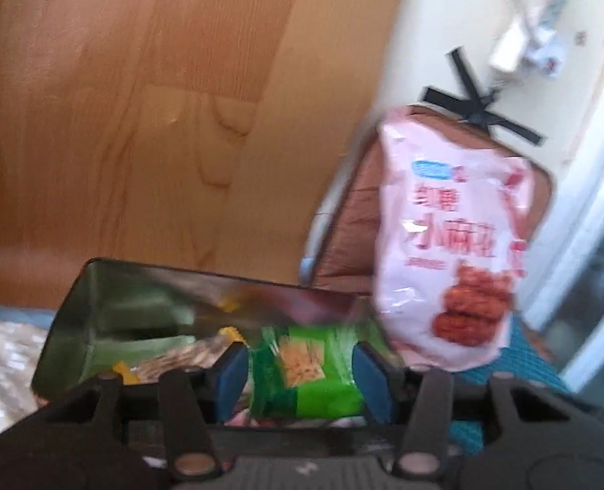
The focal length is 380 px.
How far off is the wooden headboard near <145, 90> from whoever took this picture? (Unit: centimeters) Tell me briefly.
Approximately 24.0 centimeters.
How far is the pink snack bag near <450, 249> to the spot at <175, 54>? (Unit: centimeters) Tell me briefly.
Best guess: 27.2 centimeters.
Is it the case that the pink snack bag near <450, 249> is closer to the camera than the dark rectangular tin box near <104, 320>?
No.
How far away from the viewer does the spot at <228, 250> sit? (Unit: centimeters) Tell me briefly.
36.3 centimeters from the camera.
